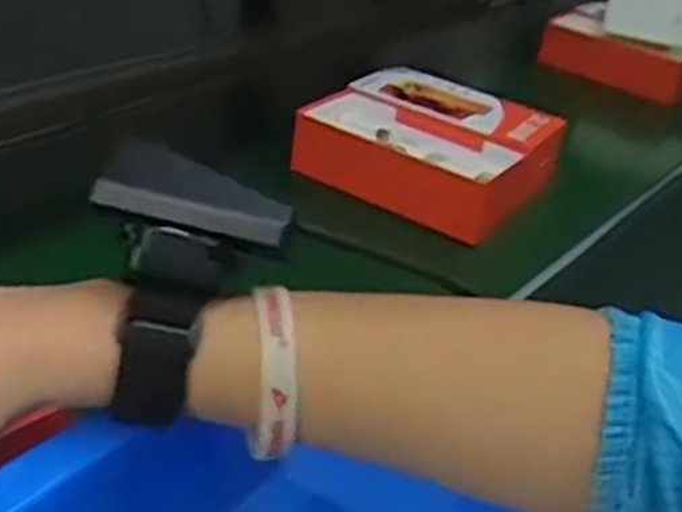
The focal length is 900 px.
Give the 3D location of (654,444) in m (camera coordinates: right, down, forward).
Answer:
(0.101, 0.061, 0.289)

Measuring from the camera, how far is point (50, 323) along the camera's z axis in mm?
303

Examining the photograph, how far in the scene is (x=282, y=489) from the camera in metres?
0.43

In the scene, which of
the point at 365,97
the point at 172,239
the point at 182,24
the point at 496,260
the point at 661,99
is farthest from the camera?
the point at 182,24

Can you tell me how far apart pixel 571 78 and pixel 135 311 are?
0.91 m

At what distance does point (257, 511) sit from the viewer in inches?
16.64

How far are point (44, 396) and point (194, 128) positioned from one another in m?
1.44

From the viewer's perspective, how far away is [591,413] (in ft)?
0.98

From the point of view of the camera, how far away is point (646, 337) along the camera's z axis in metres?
0.31

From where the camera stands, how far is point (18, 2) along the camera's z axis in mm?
1098

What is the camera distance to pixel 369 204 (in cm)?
72.3

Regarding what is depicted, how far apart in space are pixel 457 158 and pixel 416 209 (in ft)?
0.19

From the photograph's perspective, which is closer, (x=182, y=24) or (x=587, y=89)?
(x=587, y=89)

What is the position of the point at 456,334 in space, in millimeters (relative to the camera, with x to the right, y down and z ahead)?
(43, 29, 336)

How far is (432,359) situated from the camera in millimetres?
339

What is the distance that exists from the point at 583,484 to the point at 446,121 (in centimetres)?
49.0

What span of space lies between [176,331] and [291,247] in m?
0.05

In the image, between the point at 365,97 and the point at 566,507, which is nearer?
the point at 566,507

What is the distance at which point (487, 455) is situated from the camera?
325 mm

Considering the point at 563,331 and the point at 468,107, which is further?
the point at 468,107

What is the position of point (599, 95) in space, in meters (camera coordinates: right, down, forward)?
(0.309, -0.191, 1.073)

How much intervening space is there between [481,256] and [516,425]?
35.3 cm

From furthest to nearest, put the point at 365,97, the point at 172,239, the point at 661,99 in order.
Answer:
the point at 661,99 → the point at 365,97 → the point at 172,239
